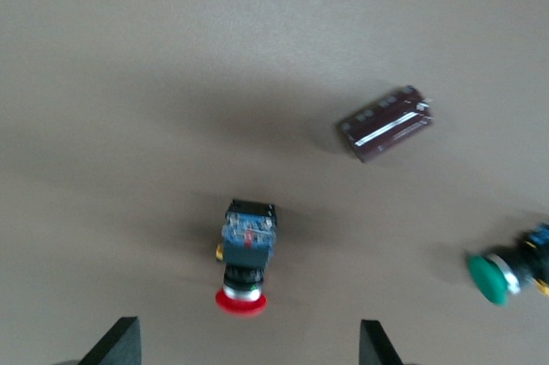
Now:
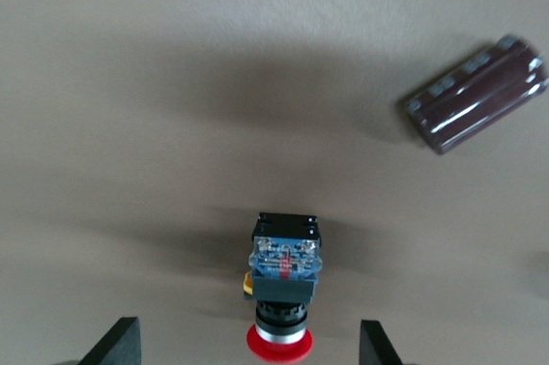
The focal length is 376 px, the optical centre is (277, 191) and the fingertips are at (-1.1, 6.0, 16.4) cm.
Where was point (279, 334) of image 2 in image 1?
[241, 291]
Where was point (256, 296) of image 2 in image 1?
[225, 260]
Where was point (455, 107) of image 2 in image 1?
[374, 131]
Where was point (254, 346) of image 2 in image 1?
[221, 302]
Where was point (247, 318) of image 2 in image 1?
[216, 283]
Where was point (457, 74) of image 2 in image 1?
[376, 108]
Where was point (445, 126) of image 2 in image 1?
[366, 144]
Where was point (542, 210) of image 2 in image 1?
[439, 210]
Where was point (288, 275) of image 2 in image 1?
[250, 245]
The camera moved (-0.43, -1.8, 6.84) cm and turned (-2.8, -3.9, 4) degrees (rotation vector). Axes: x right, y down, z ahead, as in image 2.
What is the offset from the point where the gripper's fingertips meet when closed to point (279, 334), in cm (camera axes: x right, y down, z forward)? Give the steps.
Same point in image 1: (241, 291)
Lens distortion: small
Corrected for the turn = (241, 291) rotated by (2.8, 3.9, -4) degrees = (273, 273)
Shift in y = 273 − 334 = -61 px
Pixels from centre = 273 − 191 = 82 px
Depth = (focal length × move down − pixels from centre × move ahead) / shift = (376 × (-1.8) − 82 × 6.84) / (-61) = (-676.8 − 560.88) / (-61) = -1237.68 / (-61) = 20.3 cm
Right of the camera = (x − centre x) × depth / focal length = (279 − 277) × 20.3 / 376 = 0.1 cm
Down from the camera = (y − centre y) × depth / focal length = (334 − 191) × 20.3 / 376 = 7.7 cm
Offset = (right, down, depth) − fingertips = (0.1, 7.7, 20.3) − (-1.1, 6.0, 16.4) = (1.2, 1.7, 3.9) cm
Between the fingers? no
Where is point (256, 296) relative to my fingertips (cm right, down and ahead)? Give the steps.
Same point in image 1: (225, 260)
Lens distortion: small
Corrected for the turn = (225, 260) rotated by (2.8, 3.9, -4) degrees = (255, 243)
Shift in y = 243 − 296 = -53 px
Pixels from centre = 243 − 191 = 52 px
Depth = (focal length × move down − pixels from centre × move ahead) / shift = (376 × (-1.8) − 52 × 6.84) / (-53) = (-676.8 − 355.68) / (-53) = -1032.48 / (-53) = 19.5 cm
Right of the camera = (x − centre x) × depth / focal length = (256 − 277) × 19.5 / 376 = -1.1 cm
Down from the camera = (y − centre y) × depth / focal length = (296 − 191) × 19.5 / 376 = 5.4 cm
Offset = (right, down, depth) − fingertips = (-1.1, 5.4, 19.5) − (-1.1, 6.0, 16.4) = (0.0, -0.6, 3.1) cm
Between the fingers? no
